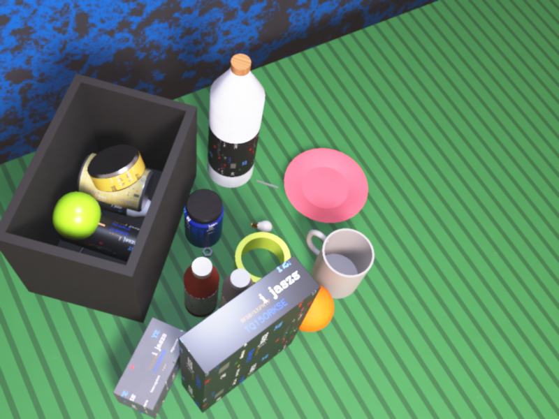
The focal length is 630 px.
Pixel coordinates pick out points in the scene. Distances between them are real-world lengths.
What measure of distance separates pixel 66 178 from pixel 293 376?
50.1 cm

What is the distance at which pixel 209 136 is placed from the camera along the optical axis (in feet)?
3.582

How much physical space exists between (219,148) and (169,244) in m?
0.191

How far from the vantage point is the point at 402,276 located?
1.151 metres

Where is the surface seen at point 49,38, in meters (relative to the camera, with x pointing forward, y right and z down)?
(1.206, -0.441, -0.330)

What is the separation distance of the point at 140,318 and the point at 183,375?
0.150 meters

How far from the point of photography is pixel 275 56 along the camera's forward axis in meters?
1.662

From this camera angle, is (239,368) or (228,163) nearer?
(239,368)

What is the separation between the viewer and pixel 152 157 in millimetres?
1146

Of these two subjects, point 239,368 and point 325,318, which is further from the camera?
point 325,318

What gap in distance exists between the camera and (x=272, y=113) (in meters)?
1.280

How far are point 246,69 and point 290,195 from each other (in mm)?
317

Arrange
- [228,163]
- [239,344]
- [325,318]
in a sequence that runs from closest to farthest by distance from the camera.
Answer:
[239,344] → [325,318] → [228,163]

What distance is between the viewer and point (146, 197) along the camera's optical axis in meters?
1.073

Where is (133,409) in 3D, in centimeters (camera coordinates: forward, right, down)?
(99.0, -23.0, 31.6)

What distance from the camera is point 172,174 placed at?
951mm

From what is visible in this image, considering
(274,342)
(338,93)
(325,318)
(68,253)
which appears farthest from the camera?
(338,93)

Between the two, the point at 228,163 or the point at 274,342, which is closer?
the point at 274,342

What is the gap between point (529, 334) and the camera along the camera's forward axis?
1.130m

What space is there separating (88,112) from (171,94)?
1.693 feet

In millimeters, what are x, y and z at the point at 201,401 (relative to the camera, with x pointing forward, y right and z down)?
(928, -115, 285)

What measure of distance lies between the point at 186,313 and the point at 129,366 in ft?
0.515

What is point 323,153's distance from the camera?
123.5cm
